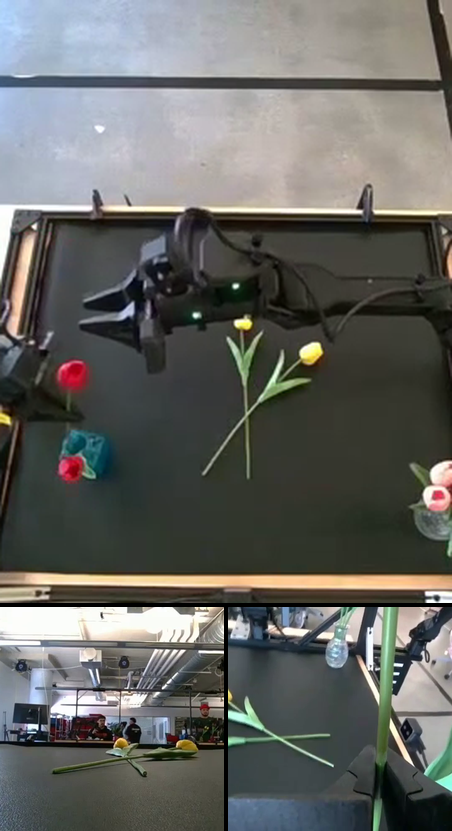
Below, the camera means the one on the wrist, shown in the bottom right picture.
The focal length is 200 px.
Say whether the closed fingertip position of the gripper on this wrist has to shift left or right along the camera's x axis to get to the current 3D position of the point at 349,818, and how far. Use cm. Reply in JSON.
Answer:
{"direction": "left", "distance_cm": 1.9}

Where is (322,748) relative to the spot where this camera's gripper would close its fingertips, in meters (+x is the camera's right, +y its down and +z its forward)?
(-0.056, 0.043, 0.326)

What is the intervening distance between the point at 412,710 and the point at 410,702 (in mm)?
126

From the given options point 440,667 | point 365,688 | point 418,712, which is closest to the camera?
point 365,688

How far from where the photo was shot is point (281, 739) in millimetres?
430

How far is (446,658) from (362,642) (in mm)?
2737

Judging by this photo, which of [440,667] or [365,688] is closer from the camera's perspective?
[365,688]

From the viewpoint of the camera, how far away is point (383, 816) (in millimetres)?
347

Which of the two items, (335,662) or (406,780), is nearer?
(406,780)

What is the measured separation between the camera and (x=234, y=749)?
0.402 meters

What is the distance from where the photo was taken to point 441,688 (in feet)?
7.716

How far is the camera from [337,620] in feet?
2.222

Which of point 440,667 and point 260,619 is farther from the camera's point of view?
point 440,667

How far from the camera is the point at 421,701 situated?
208.6 centimetres

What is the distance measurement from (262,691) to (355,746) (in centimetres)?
27.9

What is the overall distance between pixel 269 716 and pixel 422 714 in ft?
5.749

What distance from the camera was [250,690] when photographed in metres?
0.531

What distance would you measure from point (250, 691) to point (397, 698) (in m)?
1.730

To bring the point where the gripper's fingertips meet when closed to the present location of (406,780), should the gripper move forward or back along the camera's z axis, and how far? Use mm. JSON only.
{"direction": "back", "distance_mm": 43}

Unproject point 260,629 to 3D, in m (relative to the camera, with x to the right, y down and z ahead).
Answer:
(-0.252, -0.288, 0.671)

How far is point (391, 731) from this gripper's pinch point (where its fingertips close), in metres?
0.410

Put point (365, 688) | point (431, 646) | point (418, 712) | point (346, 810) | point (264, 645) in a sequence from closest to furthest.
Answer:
1. point (346, 810)
2. point (365, 688)
3. point (264, 645)
4. point (418, 712)
5. point (431, 646)

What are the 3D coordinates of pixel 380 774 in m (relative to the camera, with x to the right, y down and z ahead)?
(0.018, 0.024, 0.087)

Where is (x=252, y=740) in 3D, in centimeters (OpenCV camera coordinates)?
(-17.4, 4.3, 41.9)

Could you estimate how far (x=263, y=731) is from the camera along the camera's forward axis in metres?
0.442

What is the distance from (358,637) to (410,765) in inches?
29.52

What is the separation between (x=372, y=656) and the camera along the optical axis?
714 millimetres
